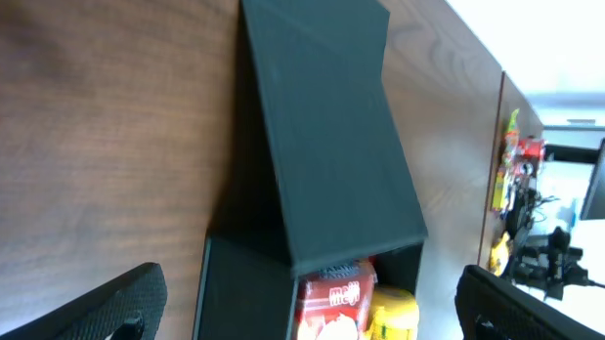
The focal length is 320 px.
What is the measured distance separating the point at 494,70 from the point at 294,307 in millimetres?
854

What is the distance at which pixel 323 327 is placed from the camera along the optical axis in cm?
18.2

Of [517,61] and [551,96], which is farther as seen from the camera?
[551,96]

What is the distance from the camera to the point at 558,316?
0.062 meters

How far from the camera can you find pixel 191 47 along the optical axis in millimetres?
189

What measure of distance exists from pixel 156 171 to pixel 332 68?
170mm

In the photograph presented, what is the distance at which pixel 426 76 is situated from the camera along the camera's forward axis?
0.466 m

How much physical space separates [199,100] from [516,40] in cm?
75.0

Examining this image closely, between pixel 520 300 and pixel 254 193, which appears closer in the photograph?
pixel 520 300

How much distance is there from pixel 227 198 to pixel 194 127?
0.182 feet

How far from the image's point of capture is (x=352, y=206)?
22.2 cm

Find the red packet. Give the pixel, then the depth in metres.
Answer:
(335,300), 0.185 metres

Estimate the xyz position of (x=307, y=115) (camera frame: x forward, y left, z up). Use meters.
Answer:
(0.224, -0.004, 0.038)

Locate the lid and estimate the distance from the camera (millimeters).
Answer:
(325, 139), 230 millimeters

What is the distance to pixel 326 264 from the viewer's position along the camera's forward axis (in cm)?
18.2

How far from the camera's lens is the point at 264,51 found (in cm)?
21.3

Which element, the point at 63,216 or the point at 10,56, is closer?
the point at 10,56

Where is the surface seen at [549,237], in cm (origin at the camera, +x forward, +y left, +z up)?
(145.3, -116.0, -31.9)

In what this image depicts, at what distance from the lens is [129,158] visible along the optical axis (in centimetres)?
17.2
